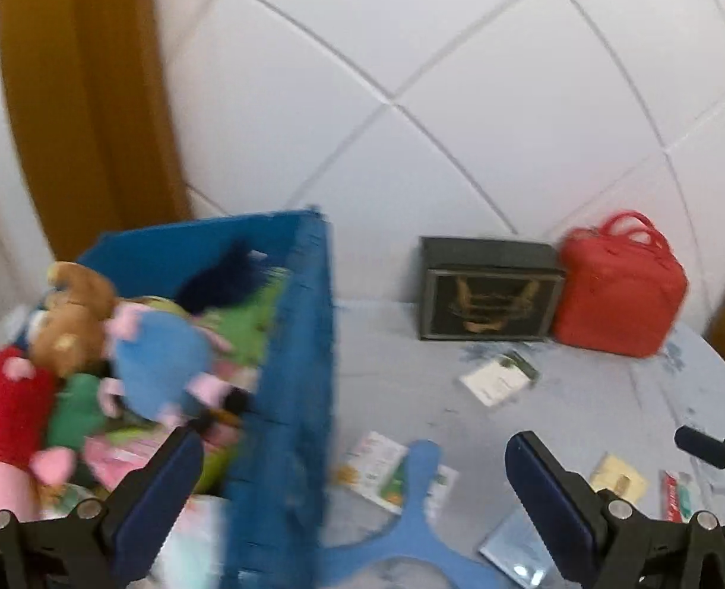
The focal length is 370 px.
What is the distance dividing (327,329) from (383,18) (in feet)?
1.741

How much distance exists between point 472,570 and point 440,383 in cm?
32.9

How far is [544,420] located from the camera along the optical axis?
542 mm

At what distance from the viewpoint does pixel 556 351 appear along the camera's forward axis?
0.671 metres

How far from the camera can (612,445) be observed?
1.582ft

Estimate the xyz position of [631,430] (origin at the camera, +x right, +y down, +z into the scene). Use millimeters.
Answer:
(494, 234, 497)

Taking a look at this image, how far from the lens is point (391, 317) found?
77.1cm

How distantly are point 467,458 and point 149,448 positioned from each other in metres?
0.444

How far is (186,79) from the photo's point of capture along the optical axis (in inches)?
22.77

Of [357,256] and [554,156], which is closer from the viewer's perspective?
[554,156]

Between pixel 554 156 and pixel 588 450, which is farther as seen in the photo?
pixel 554 156

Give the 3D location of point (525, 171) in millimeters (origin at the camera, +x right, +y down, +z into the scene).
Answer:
(315, -243, 633)

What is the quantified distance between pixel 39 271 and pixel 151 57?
1.000m

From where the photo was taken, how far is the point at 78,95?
1.492ft

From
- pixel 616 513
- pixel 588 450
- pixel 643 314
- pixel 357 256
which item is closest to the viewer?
pixel 616 513

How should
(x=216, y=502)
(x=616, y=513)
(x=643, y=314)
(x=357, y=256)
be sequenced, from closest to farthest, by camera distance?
(x=616, y=513) < (x=216, y=502) < (x=643, y=314) < (x=357, y=256)

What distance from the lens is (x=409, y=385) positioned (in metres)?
0.622

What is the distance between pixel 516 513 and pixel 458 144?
0.616m

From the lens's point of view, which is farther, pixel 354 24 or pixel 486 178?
pixel 486 178

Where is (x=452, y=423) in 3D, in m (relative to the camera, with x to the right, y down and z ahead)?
(0.148, 0.207, 0.554)

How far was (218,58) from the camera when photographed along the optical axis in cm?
55.3

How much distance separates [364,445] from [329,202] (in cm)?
46.9

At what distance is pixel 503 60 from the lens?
51.4 centimetres
